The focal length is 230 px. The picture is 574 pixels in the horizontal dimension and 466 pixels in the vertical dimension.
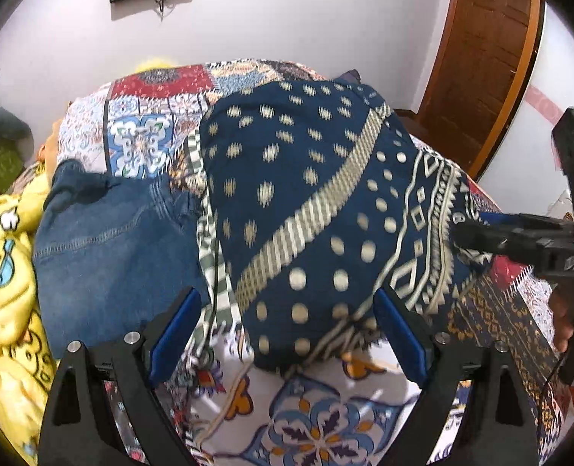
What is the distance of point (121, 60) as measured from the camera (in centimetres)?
66.8

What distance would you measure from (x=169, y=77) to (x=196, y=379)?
0.580 m

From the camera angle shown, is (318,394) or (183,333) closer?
(183,333)

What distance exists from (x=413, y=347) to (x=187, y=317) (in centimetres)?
8.8

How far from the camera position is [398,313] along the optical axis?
8.1 cm

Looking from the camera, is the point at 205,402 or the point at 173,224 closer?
the point at 205,402

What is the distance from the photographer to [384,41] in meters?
1.117

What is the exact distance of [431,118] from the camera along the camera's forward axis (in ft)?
5.196

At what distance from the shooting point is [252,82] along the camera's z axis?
1.349 feet

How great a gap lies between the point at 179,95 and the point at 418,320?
0.521 meters

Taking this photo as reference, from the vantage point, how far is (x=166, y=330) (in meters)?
0.072

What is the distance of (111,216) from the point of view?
0.253 meters

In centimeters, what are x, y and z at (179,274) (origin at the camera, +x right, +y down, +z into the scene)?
(-9.0, 3.5, 17.7)

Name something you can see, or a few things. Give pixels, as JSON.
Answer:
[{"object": "thin black cable", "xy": [543, 391]}]

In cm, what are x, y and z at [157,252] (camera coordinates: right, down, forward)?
(-12.2, 1.9, 19.5)

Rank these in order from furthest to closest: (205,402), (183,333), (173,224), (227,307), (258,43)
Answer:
(258,43) → (173,224) → (227,307) → (205,402) → (183,333)

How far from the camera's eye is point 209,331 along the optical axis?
15.3 cm

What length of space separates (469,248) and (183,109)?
481 millimetres
